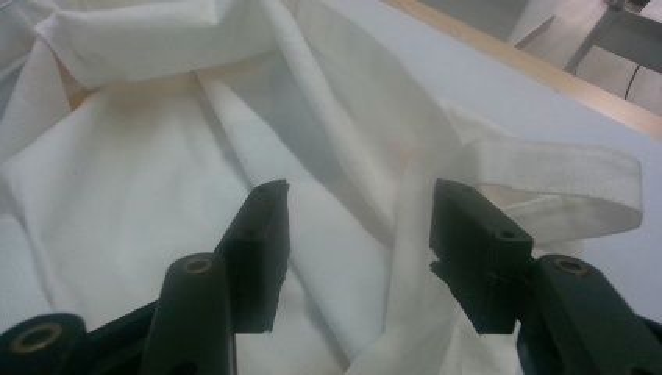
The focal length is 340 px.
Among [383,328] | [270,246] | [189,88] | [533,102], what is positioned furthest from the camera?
[533,102]

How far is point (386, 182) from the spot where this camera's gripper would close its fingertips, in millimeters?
93

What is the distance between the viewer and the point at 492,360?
165 millimetres

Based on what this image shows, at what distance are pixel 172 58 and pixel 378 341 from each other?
0.658 ft

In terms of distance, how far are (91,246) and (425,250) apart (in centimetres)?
17.5

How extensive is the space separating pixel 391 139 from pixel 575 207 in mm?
106

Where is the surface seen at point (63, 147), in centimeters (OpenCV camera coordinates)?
(-14.8, -2.2, 18.7)

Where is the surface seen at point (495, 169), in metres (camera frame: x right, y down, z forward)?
(0.065, -0.007, 0.133)

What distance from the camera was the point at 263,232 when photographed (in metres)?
0.07

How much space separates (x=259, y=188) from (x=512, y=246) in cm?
6.4

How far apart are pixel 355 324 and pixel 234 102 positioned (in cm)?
16.4

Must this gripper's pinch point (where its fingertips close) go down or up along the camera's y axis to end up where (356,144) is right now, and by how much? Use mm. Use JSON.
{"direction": "up", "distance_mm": 31}

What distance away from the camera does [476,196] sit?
0.09 metres

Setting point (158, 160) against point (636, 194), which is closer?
point (636, 194)

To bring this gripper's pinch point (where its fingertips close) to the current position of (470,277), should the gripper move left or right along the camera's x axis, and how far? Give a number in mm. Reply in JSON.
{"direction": "right", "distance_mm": 24}

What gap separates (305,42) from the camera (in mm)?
202

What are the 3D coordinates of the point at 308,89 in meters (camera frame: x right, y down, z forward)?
(-0.013, -0.057, 0.198)

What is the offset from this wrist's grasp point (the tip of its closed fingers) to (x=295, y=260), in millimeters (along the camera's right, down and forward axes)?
(-27, 33, 69)

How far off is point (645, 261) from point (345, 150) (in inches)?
8.40

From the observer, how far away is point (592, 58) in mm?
1758

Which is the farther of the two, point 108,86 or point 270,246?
point 108,86

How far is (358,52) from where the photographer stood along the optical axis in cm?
20.8

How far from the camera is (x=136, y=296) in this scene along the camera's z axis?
0.17 metres

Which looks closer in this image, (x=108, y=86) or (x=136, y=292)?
(x=136, y=292)

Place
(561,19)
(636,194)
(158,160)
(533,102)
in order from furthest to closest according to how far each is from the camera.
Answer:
(561,19), (533,102), (158,160), (636,194)

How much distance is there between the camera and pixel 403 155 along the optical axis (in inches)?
8.27

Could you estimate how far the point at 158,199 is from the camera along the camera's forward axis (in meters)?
0.20
